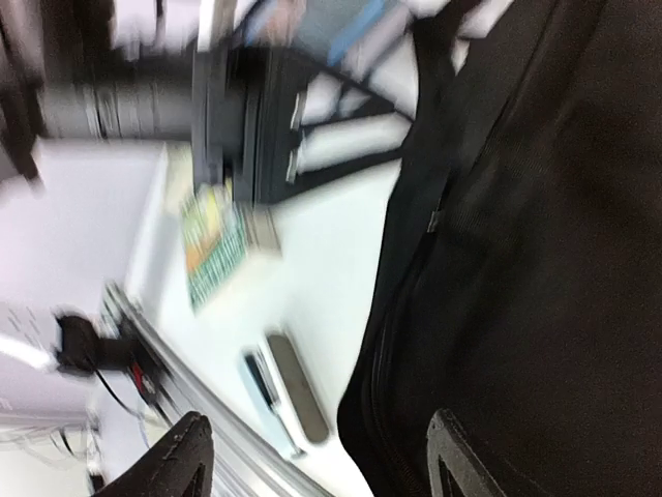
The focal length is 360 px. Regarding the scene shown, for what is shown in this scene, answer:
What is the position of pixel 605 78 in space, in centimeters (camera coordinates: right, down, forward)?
(15.2, -9.2, 13.4)

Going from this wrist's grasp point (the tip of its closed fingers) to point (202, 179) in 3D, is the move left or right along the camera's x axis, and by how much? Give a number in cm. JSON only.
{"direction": "left", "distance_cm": 5.4}

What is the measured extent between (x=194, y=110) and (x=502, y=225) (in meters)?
0.159

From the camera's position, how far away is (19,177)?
13.8cm

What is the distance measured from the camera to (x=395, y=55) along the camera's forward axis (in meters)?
0.284

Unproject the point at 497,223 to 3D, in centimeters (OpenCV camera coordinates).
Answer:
(9.3, -1.4, 17.6)

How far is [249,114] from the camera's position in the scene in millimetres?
119

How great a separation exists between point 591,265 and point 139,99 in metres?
0.231

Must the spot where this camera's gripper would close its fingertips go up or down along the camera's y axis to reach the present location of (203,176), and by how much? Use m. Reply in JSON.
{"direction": "up", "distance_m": 0.082}

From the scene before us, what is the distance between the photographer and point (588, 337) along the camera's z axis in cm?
13.9

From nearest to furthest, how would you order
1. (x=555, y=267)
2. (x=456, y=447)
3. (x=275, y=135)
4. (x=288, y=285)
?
1. (x=456, y=447)
2. (x=275, y=135)
3. (x=555, y=267)
4. (x=288, y=285)

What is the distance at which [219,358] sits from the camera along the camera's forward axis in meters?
0.358

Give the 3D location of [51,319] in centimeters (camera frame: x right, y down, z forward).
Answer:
(-35.3, 9.1, 36.3)

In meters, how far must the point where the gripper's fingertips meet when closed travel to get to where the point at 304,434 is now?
0.164

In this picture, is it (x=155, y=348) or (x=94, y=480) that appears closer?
(x=155, y=348)

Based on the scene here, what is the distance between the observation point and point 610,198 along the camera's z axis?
137 millimetres

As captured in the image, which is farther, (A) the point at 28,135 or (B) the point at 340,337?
(B) the point at 340,337

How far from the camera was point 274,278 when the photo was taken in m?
0.325

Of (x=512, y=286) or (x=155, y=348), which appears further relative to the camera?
(x=155, y=348)

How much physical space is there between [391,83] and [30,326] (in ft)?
1.580

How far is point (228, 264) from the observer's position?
1.075 ft

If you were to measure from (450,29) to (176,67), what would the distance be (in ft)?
0.709

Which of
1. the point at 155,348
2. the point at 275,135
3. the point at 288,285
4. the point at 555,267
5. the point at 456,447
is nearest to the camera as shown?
the point at 456,447

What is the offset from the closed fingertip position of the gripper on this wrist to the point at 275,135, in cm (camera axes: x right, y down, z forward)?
(-2.0, -9.3, 3.1)

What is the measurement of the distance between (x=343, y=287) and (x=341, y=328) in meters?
0.032

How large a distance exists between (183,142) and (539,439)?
0.762 ft

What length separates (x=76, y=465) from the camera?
0.547 m
